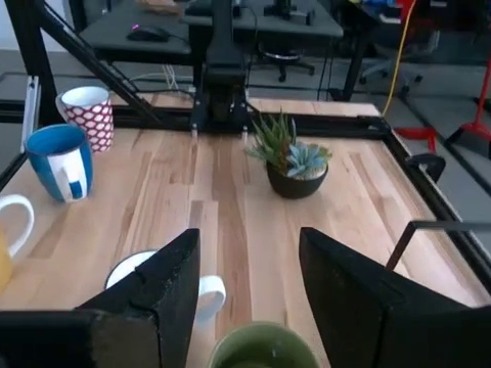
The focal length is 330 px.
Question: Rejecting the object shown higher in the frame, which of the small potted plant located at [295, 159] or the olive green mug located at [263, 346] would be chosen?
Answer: The olive green mug

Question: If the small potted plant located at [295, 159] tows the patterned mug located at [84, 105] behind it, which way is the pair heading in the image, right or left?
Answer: Right

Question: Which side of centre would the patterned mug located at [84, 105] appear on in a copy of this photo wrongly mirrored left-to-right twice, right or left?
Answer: Left

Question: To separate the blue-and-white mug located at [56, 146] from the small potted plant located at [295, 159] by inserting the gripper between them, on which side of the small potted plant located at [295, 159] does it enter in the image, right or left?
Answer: Left

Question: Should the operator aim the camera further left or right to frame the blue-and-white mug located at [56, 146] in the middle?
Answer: Left

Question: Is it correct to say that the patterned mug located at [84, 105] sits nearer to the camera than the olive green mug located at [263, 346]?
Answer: No

